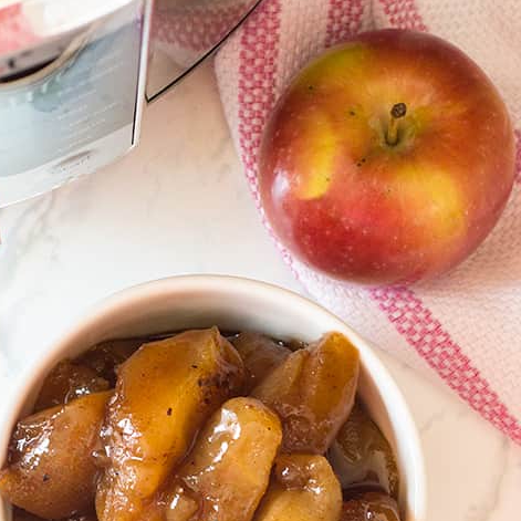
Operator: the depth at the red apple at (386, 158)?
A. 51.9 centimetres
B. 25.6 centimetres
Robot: A. 51.9 centimetres
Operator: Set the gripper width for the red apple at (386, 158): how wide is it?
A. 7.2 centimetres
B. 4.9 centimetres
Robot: A. 7.2 centimetres
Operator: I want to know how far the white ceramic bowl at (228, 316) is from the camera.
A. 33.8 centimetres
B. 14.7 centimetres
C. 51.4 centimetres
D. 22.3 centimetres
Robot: C. 51.4 centimetres
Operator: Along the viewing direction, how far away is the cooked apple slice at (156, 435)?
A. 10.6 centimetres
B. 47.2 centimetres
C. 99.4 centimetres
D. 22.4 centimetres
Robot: B. 47.2 centimetres
